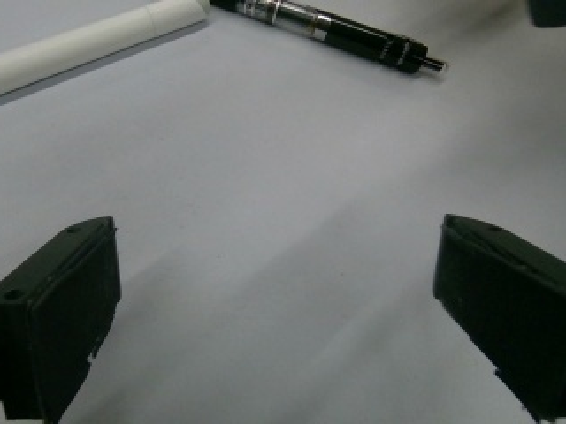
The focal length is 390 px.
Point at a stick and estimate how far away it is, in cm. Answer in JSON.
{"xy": [29, 60], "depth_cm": 14.2}
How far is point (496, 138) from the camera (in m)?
0.160
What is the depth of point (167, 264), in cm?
12.3
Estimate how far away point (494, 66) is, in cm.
18.1
